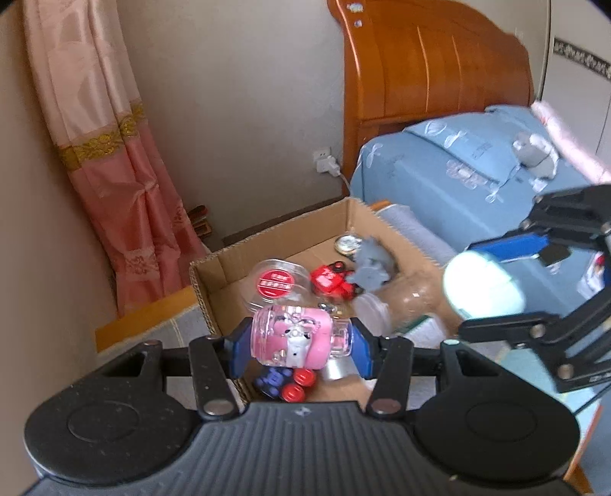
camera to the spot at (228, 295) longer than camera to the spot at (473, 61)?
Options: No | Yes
No
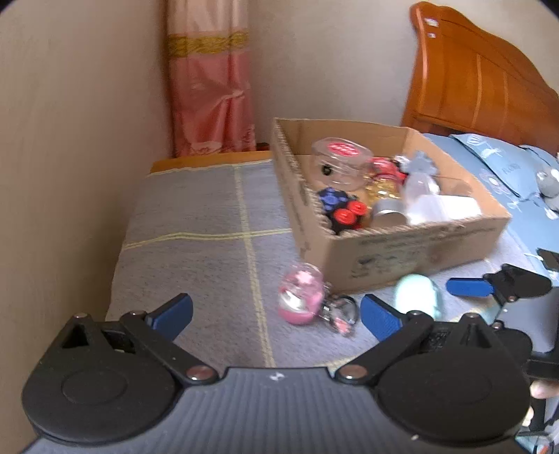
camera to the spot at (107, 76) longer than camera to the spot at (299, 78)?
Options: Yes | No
No
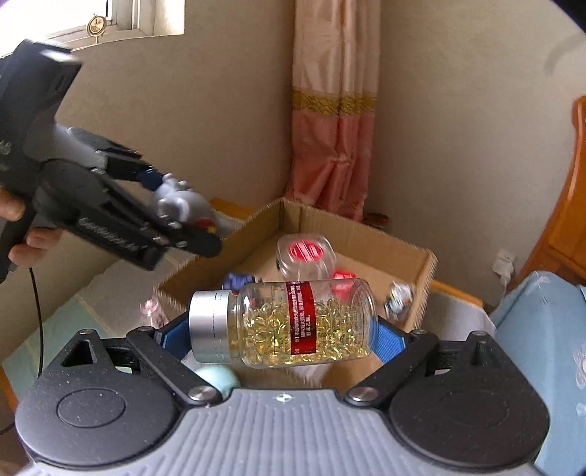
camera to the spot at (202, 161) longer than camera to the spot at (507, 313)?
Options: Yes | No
No
